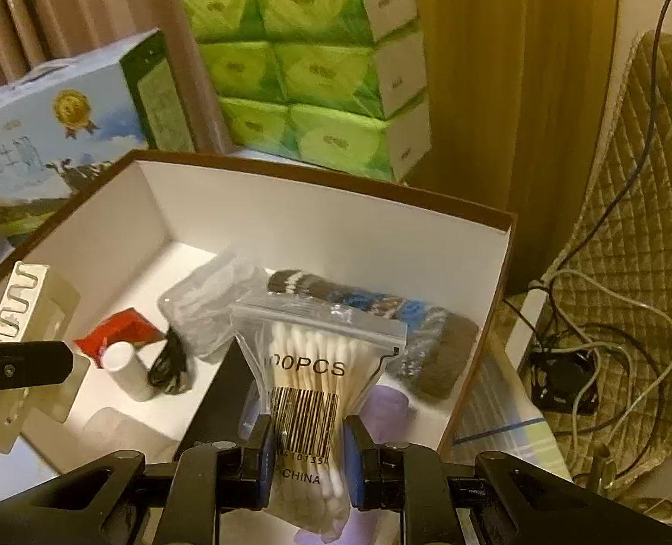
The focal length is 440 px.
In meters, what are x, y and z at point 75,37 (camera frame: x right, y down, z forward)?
(-0.761, -0.742, 1.038)

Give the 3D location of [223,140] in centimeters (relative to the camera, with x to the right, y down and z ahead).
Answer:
(-15.7, -19.1, 60.3)

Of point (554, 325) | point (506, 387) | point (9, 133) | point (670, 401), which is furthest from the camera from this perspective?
point (554, 325)

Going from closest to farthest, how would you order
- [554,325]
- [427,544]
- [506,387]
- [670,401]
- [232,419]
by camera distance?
[427,544], [232,419], [506,387], [670,401], [554,325]

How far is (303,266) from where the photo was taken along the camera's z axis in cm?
38.2

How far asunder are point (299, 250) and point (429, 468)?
0.971 ft

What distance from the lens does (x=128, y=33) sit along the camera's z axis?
1.065 meters

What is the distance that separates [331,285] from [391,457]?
205 millimetres

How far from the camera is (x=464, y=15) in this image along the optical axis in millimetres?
525

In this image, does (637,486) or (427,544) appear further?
(637,486)

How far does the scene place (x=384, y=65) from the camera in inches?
15.46

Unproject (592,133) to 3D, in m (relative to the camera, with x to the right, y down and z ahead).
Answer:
(0.482, -0.273, 0.710)

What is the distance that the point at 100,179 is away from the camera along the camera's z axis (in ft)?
1.174

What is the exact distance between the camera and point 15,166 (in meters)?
0.421

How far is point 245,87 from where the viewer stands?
19.94 inches

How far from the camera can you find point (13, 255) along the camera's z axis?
0.292 metres

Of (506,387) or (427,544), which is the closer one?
(427,544)

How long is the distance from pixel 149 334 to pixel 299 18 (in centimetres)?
33.1

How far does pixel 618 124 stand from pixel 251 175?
1.931ft

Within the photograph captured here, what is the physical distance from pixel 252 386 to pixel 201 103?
43.15 inches

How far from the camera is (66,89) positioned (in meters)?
0.367

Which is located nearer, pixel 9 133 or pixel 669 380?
pixel 9 133

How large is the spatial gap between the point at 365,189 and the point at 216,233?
176 millimetres
